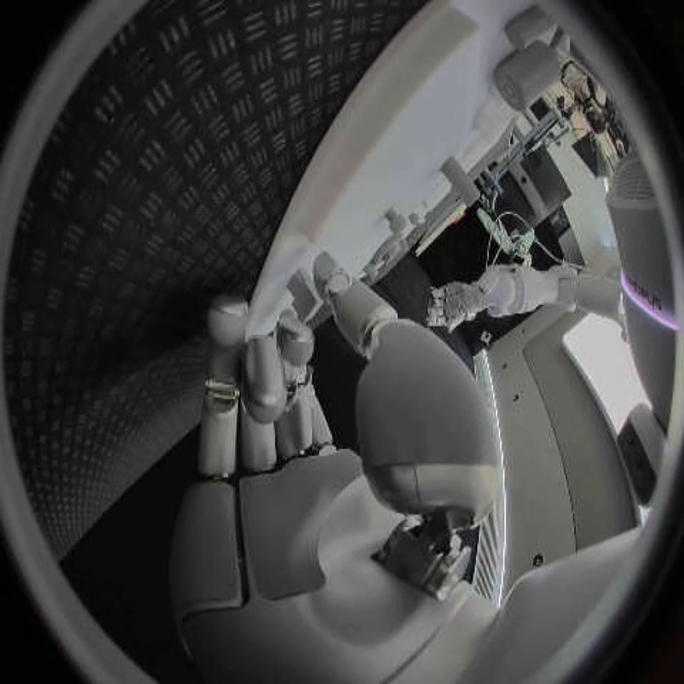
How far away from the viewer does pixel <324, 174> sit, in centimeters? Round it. about 7cm
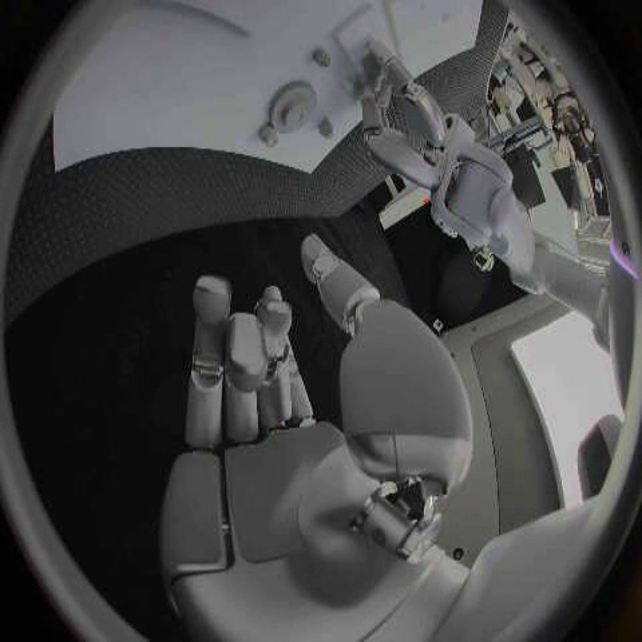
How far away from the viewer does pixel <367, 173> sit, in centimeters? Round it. about 47cm
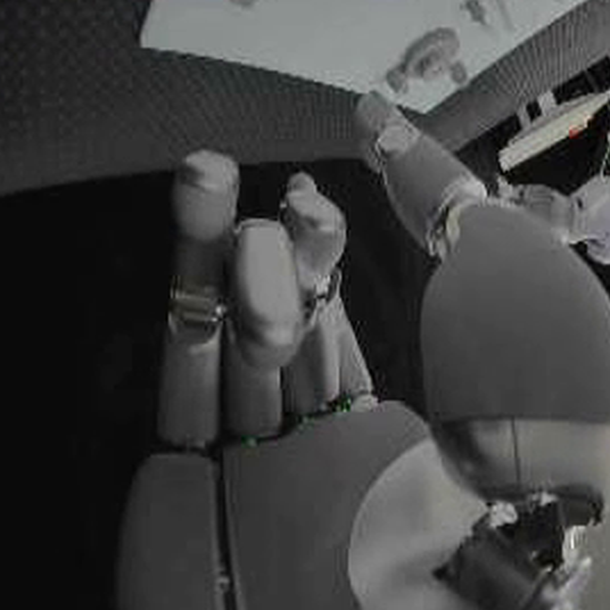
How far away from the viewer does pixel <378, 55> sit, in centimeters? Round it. about 23cm
